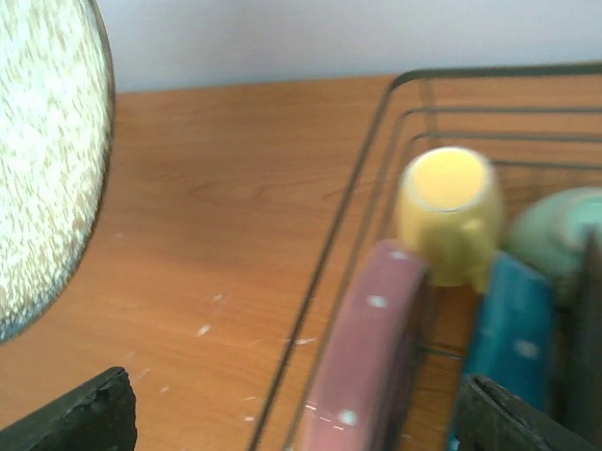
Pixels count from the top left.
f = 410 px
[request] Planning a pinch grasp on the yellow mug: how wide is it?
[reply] 7.4 cm
